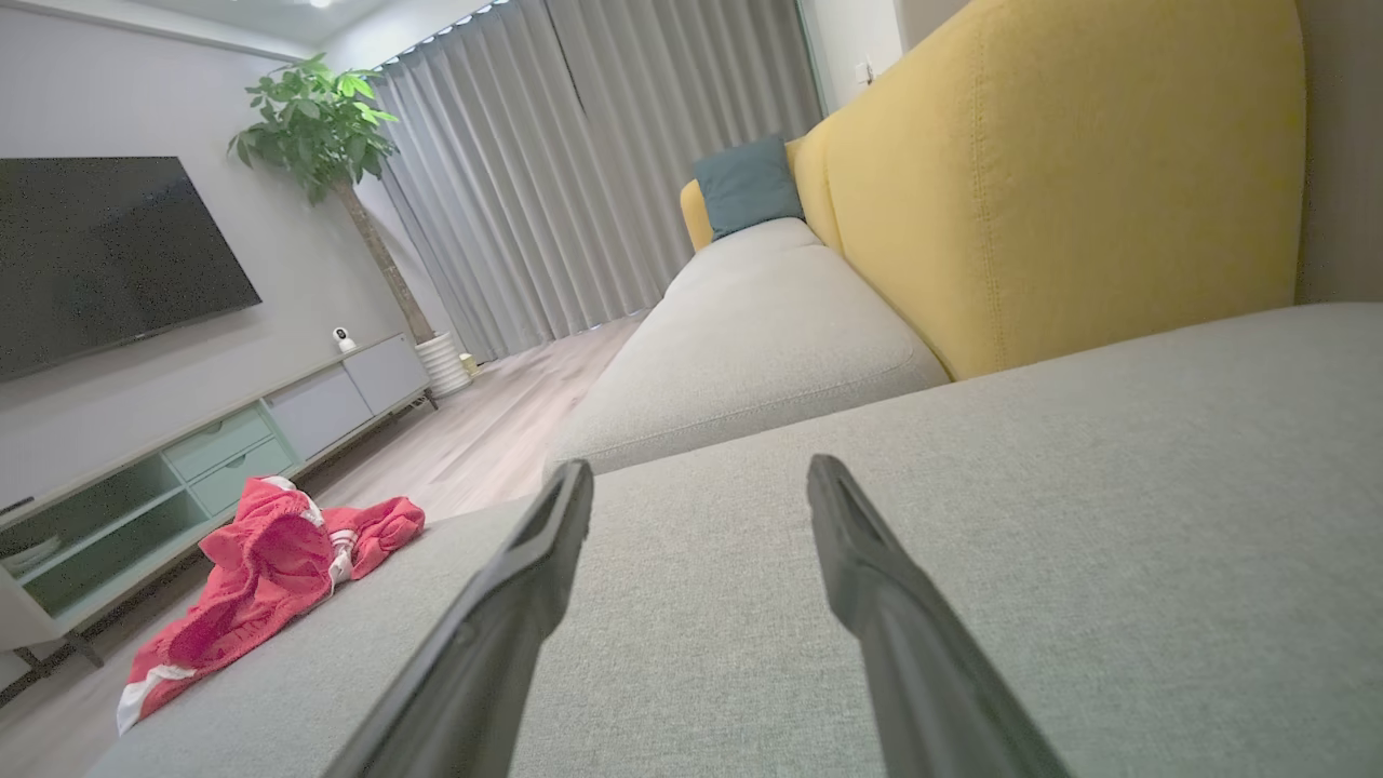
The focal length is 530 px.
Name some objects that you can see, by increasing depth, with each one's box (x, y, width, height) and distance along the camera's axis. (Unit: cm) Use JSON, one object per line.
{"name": "yellow and gray sofa", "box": [550, 0, 755, 472], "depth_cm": 47.0}
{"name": "red clothing", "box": [117, 477, 308, 256], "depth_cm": 50.2}
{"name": "tv cabinet", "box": [0, 334, 431, 340], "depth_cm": 168.4}
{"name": "teal pillow", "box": [695, 136, 110, 104], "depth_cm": 259.9}
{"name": "green potted tree", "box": [228, 53, 241, 344], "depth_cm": 283.6}
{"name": "white plant pot", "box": [415, 333, 56, 65], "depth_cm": 339.2}
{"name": "gray curtain", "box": [379, 0, 441, 360], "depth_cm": 353.5}

